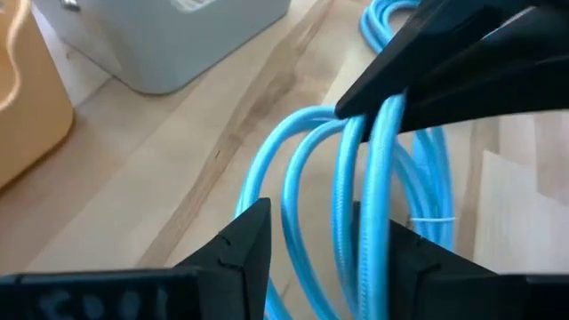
Work out which of the surface at (117, 52) and the surface at (252, 223) is closer to the camera.
1: the surface at (252, 223)
2: the surface at (117, 52)
1
Would the surface at (189, 103) be more than 15 cm from the camera in this shot?
1: No
2: Yes
2
quick check: the surface at (42, 135) or the surface at (345, 83) closer to cam?
1: the surface at (42, 135)
2: the surface at (345, 83)
1
How far is the surface at (440, 100) from where the picture was taken?
1: 15.4 cm
2: 9.1 cm
2
Quick one: depth of the surface at (469, 258)?
1: 40.9 cm
2: 19.0 cm
2
Estimate the true distance between the surface at (345, 83) and the surface at (189, 103).
1: 13.3 cm
2: 6.4 cm
1
Not the pixel distance, the real one: how far is the surface at (440, 100) from the surface at (252, 223)?
1: 3.9 cm
2: 7.0 cm
3: 12.5 cm
4: 22.3 cm
2
